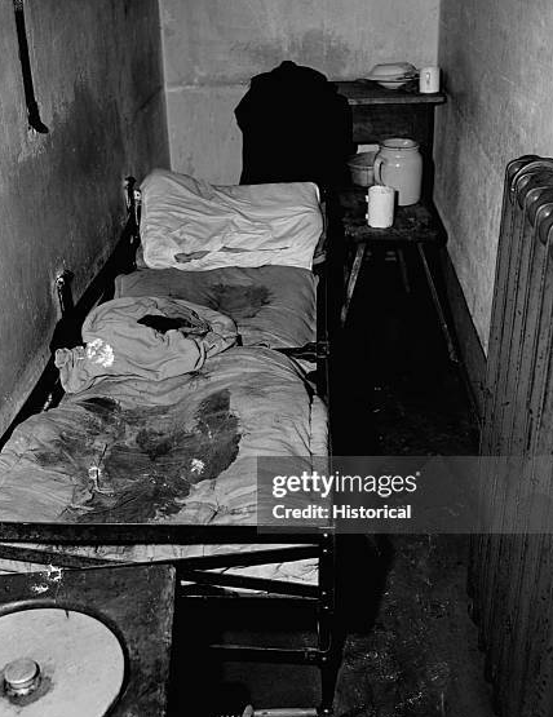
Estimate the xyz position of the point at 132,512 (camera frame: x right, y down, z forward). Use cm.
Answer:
(-36, 39, 205)

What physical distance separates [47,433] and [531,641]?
1.36 metres

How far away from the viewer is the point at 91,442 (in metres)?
2.30

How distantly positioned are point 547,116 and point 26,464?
1731mm

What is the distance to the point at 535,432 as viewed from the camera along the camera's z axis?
1.63 meters

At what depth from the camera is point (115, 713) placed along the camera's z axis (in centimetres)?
116

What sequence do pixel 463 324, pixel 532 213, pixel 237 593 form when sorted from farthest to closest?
pixel 463 324 → pixel 237 593 → pixel 532 213

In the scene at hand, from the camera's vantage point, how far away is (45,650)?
49.1 inches

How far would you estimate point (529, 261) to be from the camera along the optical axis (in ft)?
5.58

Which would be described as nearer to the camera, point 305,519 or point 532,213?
point 532,213

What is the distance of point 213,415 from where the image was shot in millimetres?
2357

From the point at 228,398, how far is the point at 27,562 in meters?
0.79

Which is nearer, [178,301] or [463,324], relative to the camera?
[178,301]

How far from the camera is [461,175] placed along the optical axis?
3.81m

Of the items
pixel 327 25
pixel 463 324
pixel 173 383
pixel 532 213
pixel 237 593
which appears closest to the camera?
pixel 532 213

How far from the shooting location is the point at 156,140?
4.44 metres

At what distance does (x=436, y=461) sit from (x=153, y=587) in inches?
76.2

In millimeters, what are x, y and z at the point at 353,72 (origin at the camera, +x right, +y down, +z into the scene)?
(430, -1599, 4556)

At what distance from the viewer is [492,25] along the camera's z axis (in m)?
3.11

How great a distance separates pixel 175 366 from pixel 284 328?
0.52m

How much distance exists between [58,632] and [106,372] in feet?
4.33

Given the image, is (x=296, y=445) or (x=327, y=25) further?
(x=327, y=25)

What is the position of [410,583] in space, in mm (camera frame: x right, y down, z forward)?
(426, 716, 2582)
